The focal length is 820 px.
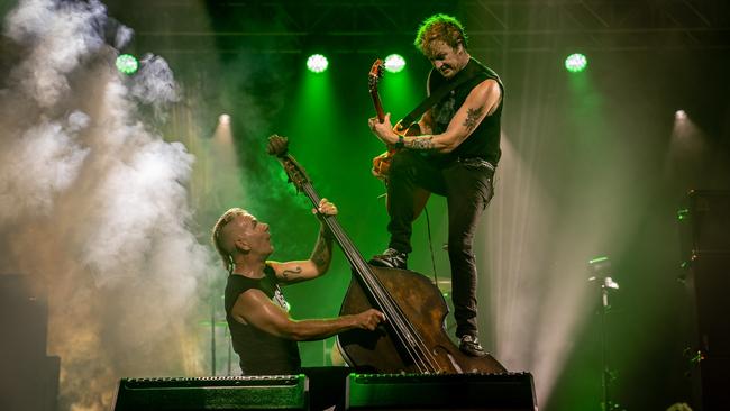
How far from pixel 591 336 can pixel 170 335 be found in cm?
605

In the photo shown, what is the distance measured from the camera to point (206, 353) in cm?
1159

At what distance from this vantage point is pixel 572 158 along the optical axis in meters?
12.4

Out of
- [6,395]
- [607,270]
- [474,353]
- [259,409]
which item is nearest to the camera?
[259,409]

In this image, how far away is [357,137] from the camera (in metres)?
12.3

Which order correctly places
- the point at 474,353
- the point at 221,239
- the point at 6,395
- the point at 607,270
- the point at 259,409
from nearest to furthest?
the point at 259,409 < the point at 474,353 < the point at 221,239 < the point at 6,395 < the point at 607,270

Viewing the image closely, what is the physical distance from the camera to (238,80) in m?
12.0

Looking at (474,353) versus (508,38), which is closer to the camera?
(474,353)

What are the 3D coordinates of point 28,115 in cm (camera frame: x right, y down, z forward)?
(-454, -122, 1103)

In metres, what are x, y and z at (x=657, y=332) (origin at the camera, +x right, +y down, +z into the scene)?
(4.18, 1.82, 11.70)

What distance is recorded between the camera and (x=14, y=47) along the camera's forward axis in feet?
35.4

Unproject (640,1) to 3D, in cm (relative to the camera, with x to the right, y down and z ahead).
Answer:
(374, -276, 1109)

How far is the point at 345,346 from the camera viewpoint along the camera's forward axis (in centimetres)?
461

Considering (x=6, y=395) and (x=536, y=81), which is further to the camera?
(x=536, y=81)

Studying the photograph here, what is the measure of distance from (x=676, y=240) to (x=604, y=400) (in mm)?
3278

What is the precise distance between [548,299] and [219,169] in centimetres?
526

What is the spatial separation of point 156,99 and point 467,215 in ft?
26.6

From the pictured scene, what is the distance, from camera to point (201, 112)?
1211 centimetres

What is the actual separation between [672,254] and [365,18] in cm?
560

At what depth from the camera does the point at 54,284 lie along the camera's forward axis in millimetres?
11242

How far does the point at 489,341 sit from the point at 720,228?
4.26 metres

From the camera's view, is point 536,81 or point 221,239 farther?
point 536,81

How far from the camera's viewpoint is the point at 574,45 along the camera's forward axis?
11641 mm
